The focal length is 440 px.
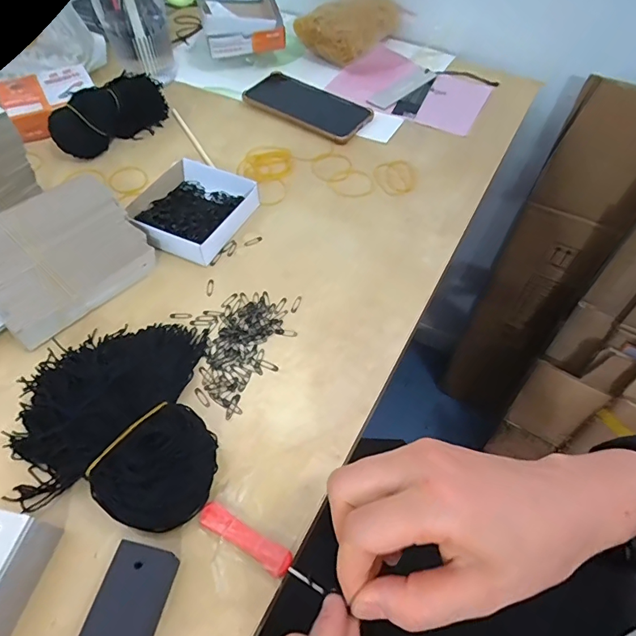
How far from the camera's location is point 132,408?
0.302 m

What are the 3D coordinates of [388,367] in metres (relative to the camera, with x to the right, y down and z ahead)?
(0.057, 0.040, 0.356)

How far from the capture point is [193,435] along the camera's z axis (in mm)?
292

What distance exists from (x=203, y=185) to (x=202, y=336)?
0.667 ft

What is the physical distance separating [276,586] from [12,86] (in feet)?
2.173

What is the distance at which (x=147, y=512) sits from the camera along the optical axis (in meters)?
0.265

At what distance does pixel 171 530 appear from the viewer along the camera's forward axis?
0.280 m

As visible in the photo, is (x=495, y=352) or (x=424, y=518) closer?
(x=424, y=518)

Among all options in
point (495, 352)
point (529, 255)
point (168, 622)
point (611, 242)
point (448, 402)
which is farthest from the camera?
point (448, 402)

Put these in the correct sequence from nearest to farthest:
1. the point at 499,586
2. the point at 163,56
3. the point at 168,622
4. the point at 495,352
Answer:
the point at 499,586
the point at 168,622
the point at 163,56
the point at 495,352

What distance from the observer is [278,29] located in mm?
623

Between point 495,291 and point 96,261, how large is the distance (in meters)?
0.777

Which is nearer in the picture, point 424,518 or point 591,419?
point 424,518

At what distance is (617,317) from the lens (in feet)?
2.399

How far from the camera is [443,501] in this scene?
0.196 meters

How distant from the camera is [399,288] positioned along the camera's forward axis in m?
0.409

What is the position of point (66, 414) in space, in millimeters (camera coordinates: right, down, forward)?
(-172, 66, 300)

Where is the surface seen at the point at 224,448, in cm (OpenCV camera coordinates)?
(-6.7, 9.4, 31.6)

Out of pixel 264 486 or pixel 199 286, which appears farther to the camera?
pixel 199 286

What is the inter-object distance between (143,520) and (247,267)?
23.5cm

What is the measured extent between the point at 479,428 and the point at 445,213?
2.693 ft

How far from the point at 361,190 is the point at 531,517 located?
37.9 centimetres

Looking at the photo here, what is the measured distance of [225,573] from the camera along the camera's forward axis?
0.268 metres
